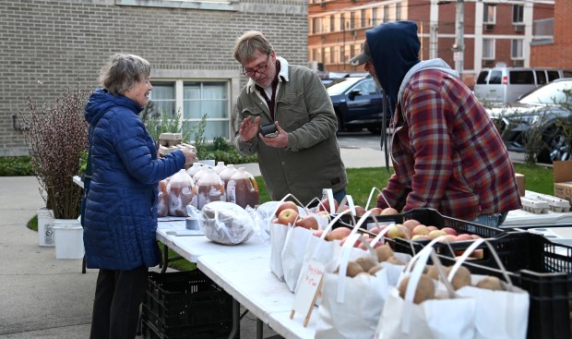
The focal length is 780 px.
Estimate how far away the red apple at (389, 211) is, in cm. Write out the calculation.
Endpoints: (380, 214), (398, 212)
Physical size ≈ 8.1 cm
Size in the image = √((398 - 380)² + (214 - 212)²) = 18 px
Depth = focal length · physical size / size in the image = 780 · 8.1 / 18 = 351.0 cm
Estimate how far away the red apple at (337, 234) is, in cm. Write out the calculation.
Endpoints: (327, 234), (350, 233)
Physical size ≈ 8.4 cm
Size in the image = √((350 - 327)² + (234 - 233)²) = 23 px
Depth = focal length · physical size / size in the image = 780 · 8.4 / 23 = 284.9 cm
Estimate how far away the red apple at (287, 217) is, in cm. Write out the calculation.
Endpoints: (277, 217), (297, 217)
Physical size ≈ 8.6 cm
Size in the image = 297 - 277 = 20 px
Depth = focal length · physical size / size in the image = 780 · 8.6 / 20 = 335.4 cm
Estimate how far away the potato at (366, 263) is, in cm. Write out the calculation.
Endpoints: (358, 257), (369, 270)
Physical size ≈ 5.0 cm
Size in the image = √((369 - 358)² + (270 - 257)²) = 17 px
Depth = focal length · physical size / size in the image = 780 · 5.0 / 17 = 229.4 cm
